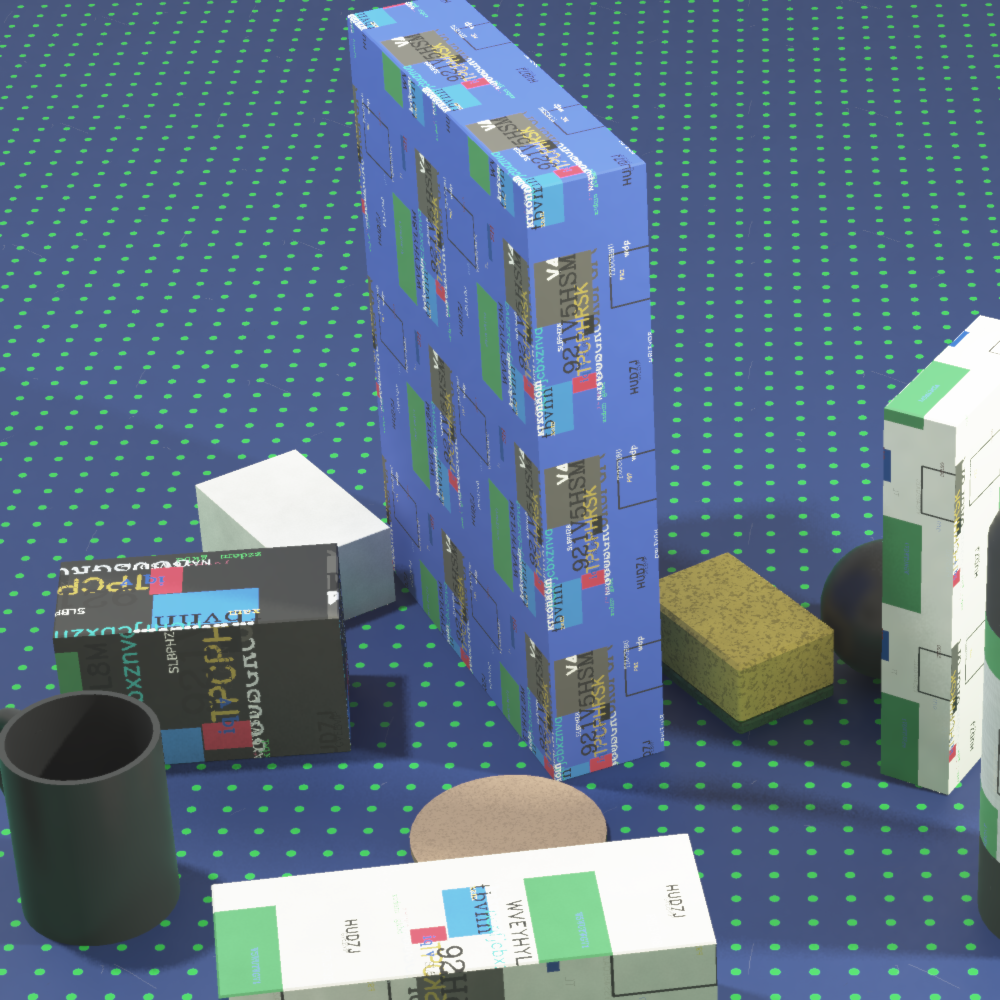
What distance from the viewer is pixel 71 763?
1.51m

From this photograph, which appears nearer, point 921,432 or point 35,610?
point 921,432

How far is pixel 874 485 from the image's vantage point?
177.5cm

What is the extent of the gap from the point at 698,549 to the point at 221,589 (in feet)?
0.90

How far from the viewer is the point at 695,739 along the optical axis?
1.59m

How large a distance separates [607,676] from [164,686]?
0.667 ft

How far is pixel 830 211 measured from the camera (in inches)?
80.46

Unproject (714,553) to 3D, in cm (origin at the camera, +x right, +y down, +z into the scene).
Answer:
(10.8, 2.7, 172.7)

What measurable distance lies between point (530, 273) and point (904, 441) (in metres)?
0.18

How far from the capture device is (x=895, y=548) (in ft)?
4.90

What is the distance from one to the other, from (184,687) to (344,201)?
1.910ft

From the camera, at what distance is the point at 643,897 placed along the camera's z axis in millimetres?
1371

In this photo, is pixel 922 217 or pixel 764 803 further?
pixel 922 217

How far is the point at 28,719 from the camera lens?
1.49 metres

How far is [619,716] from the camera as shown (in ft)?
5.13

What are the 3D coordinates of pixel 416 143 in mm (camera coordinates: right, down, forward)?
(-37, -158, 1526)

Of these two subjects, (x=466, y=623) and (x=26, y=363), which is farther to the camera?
(x=26, y=363)
